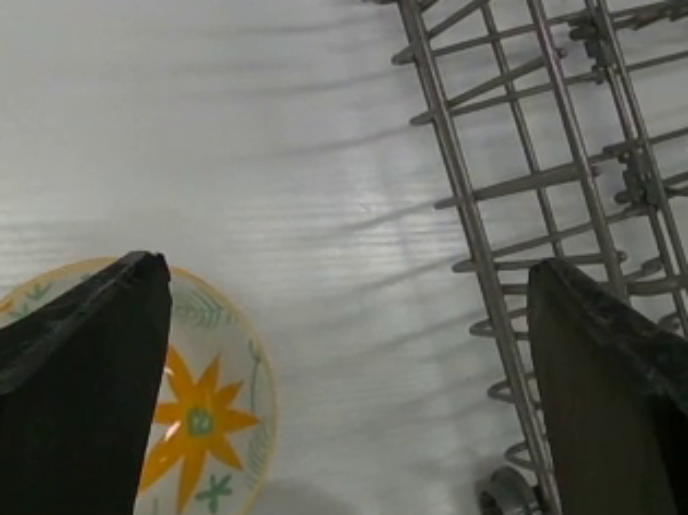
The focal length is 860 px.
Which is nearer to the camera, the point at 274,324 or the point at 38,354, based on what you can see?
the point at 38,354

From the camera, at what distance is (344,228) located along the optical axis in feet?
1.332

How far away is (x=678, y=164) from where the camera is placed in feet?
1.506

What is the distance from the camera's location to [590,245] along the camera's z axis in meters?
0.439

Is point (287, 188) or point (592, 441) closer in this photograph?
point (592, 441)

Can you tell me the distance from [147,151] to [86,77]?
0.042 meters

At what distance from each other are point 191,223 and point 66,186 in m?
0.055

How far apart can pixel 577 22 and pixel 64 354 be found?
1.251 ft

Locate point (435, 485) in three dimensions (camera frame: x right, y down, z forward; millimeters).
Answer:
(44, 107, 413)

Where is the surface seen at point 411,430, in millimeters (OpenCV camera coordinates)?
(32, 81, 410)

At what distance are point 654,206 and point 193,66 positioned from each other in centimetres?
23.9

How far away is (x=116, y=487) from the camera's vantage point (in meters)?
0.125

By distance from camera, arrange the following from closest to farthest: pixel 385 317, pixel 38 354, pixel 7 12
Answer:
pixel 38 354
pixel 7 12
pixel 385 317

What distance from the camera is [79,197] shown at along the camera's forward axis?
1.219 feet

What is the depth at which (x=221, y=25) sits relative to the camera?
0.393m

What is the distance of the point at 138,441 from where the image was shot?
0.447 feet

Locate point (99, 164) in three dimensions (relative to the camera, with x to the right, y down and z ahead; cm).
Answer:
(-10.6, -4.1, 37.4)

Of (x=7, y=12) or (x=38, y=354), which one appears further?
(x=7, y=12)

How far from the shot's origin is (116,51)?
0.378 metres

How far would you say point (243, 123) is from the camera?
39.4 cm

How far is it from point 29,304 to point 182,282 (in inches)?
2.16

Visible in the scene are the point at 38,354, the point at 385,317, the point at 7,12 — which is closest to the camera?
the point at 38,354

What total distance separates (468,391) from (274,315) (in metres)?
0.103
